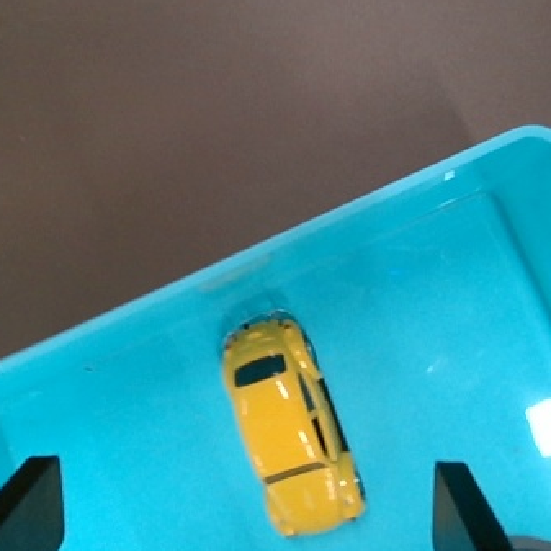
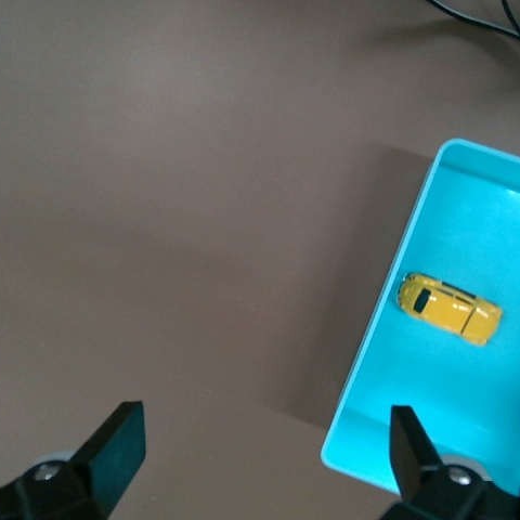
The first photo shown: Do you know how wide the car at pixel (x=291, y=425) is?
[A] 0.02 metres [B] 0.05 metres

B

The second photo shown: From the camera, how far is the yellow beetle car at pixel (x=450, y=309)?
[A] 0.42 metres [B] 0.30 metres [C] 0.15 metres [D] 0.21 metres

A

